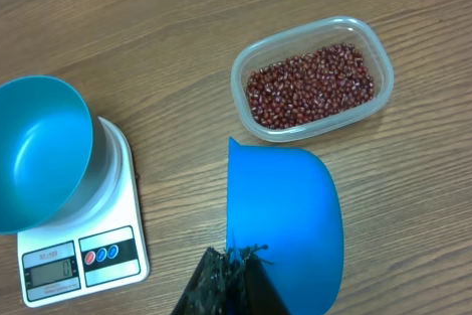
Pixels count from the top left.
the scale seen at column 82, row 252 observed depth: 37.4 centimeters
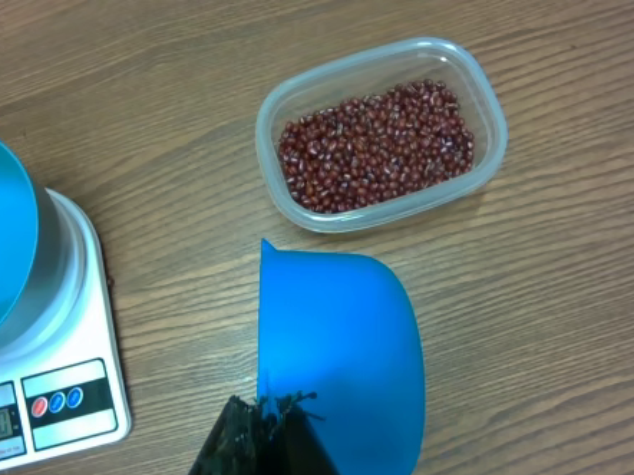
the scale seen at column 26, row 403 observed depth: 34.9 centimeters
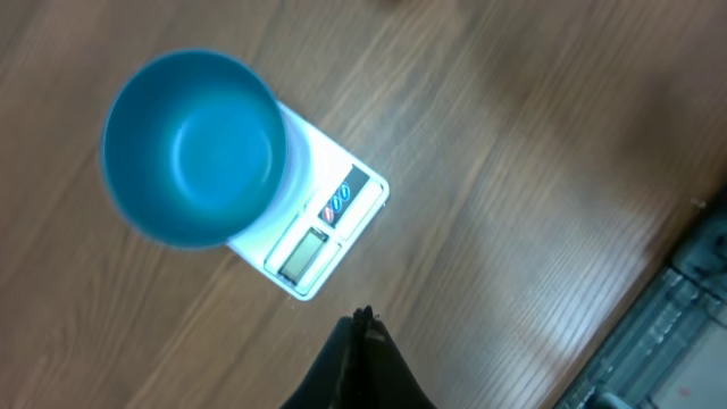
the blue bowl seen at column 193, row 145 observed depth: 37.1 centimeters
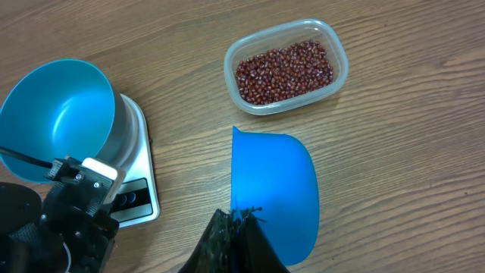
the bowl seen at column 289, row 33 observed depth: 35.2 centimeters
